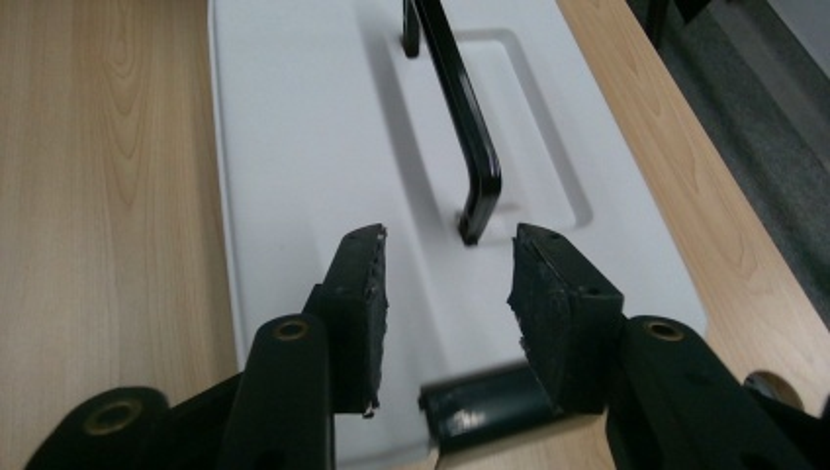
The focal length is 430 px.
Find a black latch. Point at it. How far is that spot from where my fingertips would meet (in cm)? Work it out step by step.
Where the fingertips would meet: pixel (447, 259), depth ≈ 11.2 cm
Black latch: pixel (480, 402), depth ≈ 14.3 cm
Ahead = object depth - fingertip depth = 14.3 - 11.2 = 3.1 cm
Right of the fingertips ≈ 1.4 cm
Down from the fingertips ≈ 5.0 cm
Distance = √(ahead² + right² + down²) = √(3.1² + 1.4² + 5.0²) = 6.0 cm
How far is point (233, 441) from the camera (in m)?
0.049
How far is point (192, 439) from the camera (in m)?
0.061
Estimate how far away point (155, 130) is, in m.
0.321
